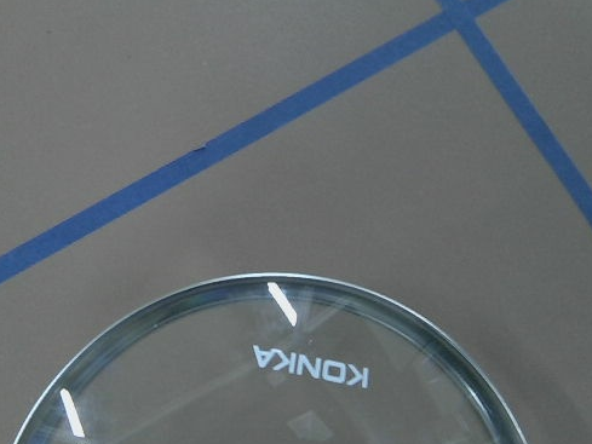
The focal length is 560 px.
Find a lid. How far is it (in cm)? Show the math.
Position in the image: (260, 414)
Opposite edges: (29, 415), (511, 415)
Size in pixels = 511 - 29 = 482 px
True size ≈ 17.0 cm
Depth = focal length * true size / size in pixels = 560 * 17.0 / 482 = 19.8 cm
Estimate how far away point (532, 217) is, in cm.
24.8
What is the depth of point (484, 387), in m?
0.202
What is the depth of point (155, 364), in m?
0.214
